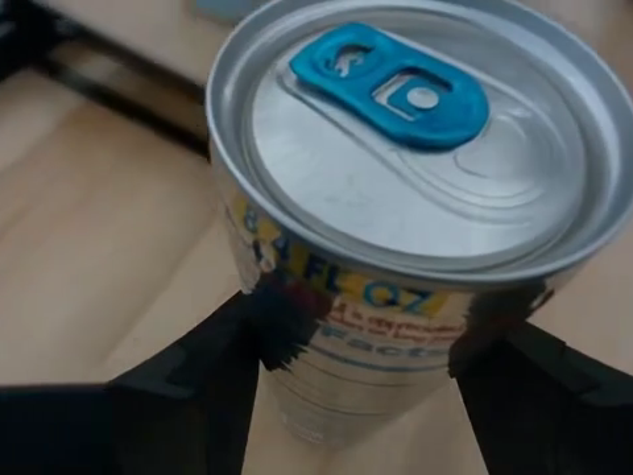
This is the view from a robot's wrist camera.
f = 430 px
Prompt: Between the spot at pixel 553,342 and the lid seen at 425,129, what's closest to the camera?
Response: The lid seen at 425,129.

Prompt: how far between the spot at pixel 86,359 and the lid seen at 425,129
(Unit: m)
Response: Approx. 0.155 m.

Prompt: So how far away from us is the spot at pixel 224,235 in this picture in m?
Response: Approx. 0.193 m.

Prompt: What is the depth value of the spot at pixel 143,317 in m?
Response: Approx. 0.168 m.

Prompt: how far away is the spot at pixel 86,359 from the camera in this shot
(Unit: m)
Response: Approx. 0.157 m.

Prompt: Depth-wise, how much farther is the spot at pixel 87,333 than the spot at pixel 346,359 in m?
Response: Approx. 0.097 m.

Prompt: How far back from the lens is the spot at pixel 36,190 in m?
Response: Approx. 0.188 m.

